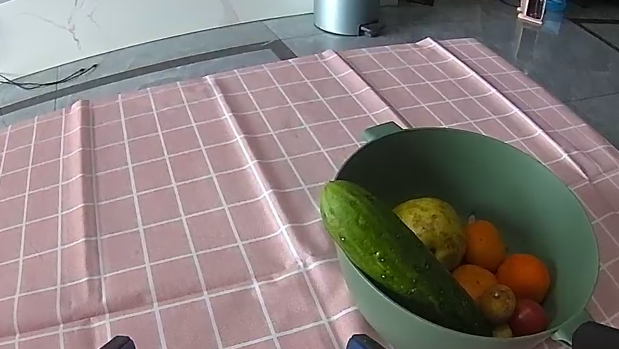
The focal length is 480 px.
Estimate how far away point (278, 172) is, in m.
0.443
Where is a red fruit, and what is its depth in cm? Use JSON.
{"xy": [529, 318], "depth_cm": 26.5}
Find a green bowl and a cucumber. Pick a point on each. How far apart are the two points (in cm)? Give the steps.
Green bowl: pixel (490, 181), depth ≈ 34.9 cm
Cucumber: pixel (366, 229), depth ≈ 24.3 cm
Gap across the image ≈ 14.4 cm
Depth gap = 34.9 - 24.3 = 10.6 cm
Distance = √(gap across the image² + depth gap²) = √(14.4² + 10.6²) = 17.9 cm
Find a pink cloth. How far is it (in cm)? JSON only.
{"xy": [158, 215], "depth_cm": 41.5}
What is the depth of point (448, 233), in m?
0.299
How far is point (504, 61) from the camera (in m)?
0.591
